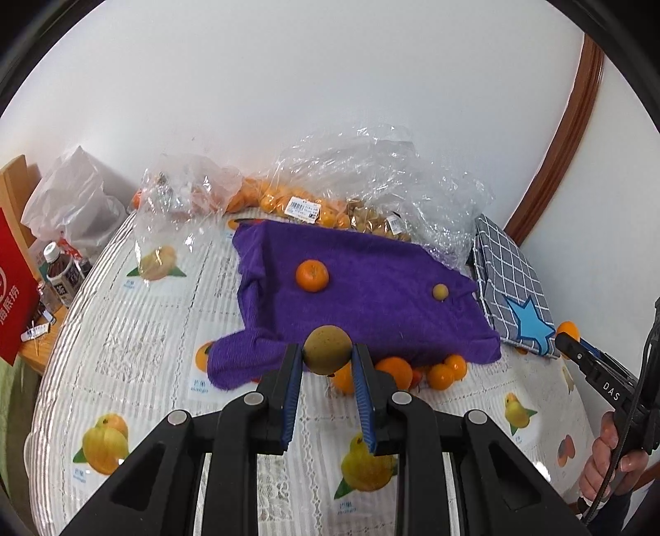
The image puts the blue star at a depth of 37.2 cm.
From the camera's viewpoint, the farther of the small yellow-green round fruit at x=326, y=350 and the purple towel is the purple towel.
Edge to edge, the small yellow-green round fruit at x=326, y=350 spans 2.5 cm.
